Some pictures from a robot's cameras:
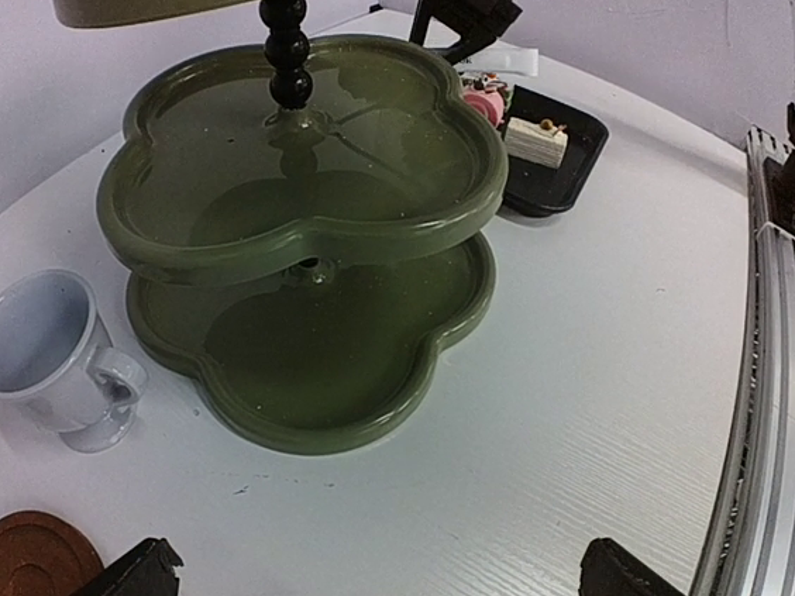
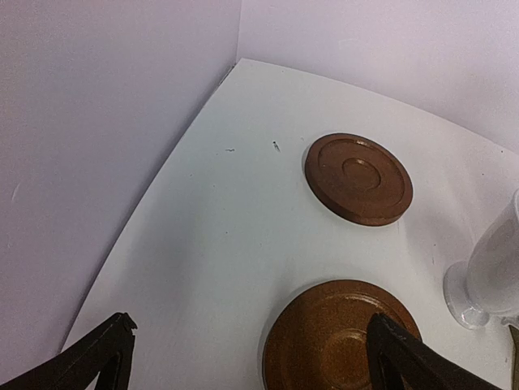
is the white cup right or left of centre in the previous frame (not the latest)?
Left.
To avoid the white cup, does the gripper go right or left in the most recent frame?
Left.
